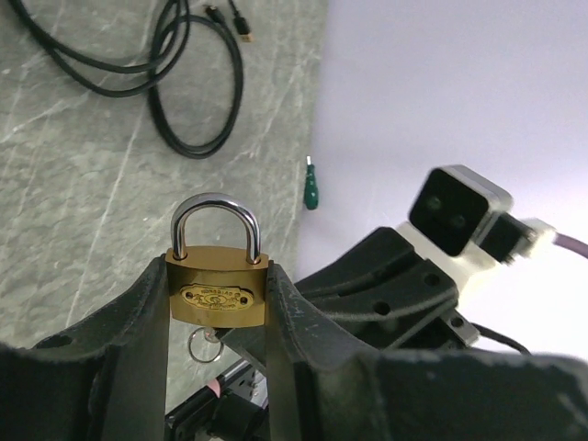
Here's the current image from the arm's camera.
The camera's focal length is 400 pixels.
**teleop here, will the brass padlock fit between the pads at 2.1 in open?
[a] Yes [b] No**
[a]

